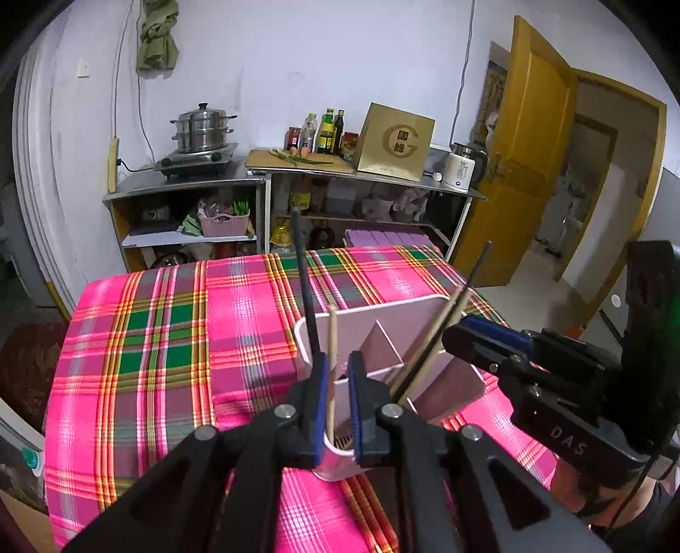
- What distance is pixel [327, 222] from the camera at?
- 58.7 inches
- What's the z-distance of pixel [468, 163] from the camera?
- 40.5 inches
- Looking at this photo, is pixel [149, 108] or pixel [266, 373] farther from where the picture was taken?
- Pixel [149, 108]
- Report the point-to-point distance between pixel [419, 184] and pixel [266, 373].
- 41.8 inches
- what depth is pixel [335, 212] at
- 55.7 inches
